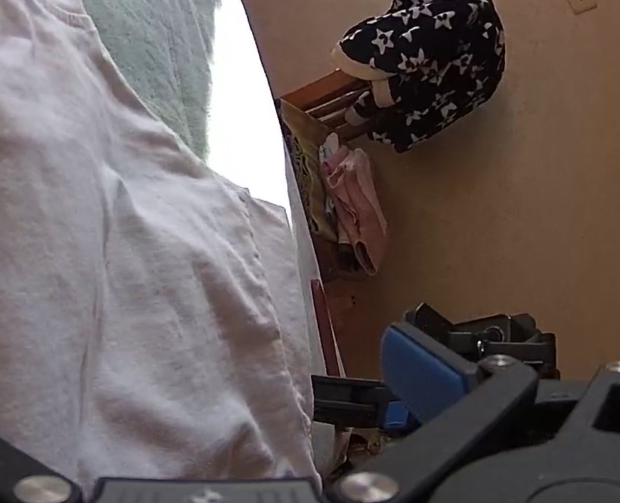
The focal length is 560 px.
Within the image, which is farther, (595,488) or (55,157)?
(55,157)

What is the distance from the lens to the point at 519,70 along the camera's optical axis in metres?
1.444

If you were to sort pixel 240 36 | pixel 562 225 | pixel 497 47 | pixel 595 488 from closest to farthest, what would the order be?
pixel 595 488, pixel 240 36, pixel 497 47, pixel 562 225

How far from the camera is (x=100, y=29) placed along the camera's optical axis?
276 mm

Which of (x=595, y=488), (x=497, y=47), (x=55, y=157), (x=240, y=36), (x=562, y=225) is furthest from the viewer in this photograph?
(x=562, y=225)

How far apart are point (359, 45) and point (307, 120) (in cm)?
21.0

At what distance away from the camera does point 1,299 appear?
0.100 meters

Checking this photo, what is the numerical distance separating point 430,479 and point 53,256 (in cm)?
9.6

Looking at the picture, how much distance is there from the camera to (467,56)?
3.807 ft

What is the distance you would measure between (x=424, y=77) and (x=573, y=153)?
0.547 m

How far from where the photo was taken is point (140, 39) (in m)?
0.326

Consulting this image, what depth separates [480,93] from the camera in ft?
4.170

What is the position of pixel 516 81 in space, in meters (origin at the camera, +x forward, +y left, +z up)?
(1.447, -0.607, 0.461)

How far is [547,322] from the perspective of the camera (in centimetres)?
140.6

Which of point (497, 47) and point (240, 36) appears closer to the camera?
point (240, 36)

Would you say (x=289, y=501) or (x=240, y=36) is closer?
(x=289, y=501)

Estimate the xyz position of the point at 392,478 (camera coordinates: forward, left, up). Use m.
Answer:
(0.068, -0.012, -0.030)

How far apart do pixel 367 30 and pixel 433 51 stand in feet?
0.507

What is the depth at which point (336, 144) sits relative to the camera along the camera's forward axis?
1.249m

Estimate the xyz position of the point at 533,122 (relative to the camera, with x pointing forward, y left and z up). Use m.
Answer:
(1.431, -0.638, 0.339)

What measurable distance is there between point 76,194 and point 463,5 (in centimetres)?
116.7

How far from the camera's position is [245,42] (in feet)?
1.905

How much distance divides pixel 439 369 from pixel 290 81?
1.599 m
